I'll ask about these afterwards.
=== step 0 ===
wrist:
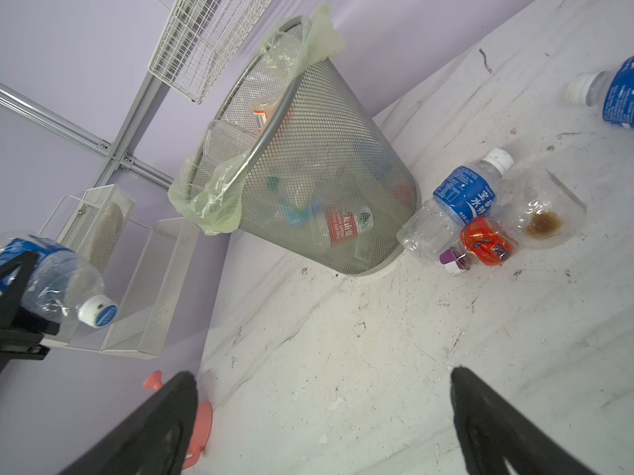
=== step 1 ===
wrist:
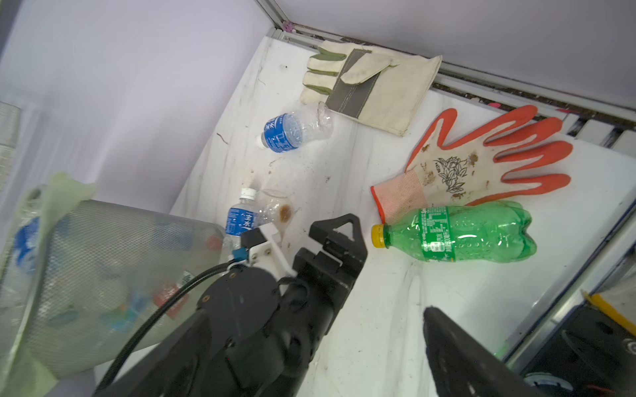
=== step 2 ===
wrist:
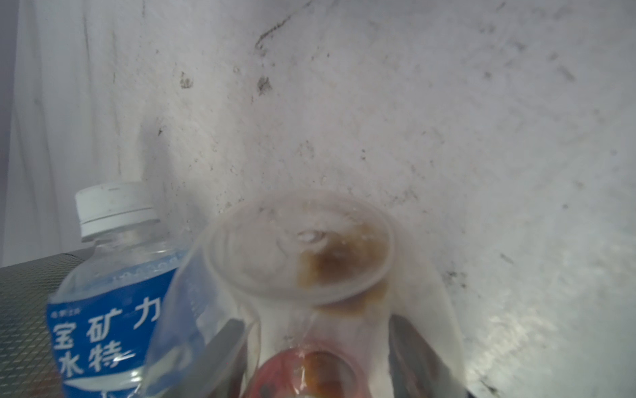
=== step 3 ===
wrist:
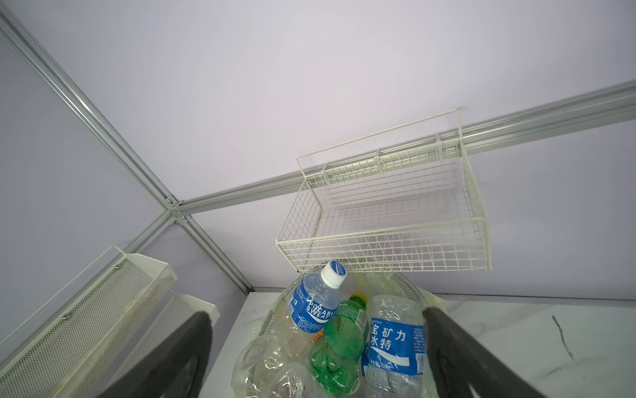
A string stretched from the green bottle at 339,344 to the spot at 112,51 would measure 24.5in.
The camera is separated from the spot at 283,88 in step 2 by 4.2in.
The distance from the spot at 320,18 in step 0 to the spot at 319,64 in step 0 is 1.8in.
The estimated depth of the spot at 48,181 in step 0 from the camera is 26.5in.
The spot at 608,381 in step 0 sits 9.0in from the camera.
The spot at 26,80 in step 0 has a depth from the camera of 24.3in.
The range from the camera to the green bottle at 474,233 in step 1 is 9.1in.
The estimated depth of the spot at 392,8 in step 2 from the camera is 3.3in.
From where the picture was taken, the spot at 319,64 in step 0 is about 10.2in away.
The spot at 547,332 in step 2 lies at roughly 3.2in from the camera.
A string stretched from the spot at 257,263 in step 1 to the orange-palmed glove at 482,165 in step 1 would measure 11.6in.
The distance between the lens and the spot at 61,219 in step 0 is 26.2in.
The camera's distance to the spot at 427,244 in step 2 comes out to 3.6in.
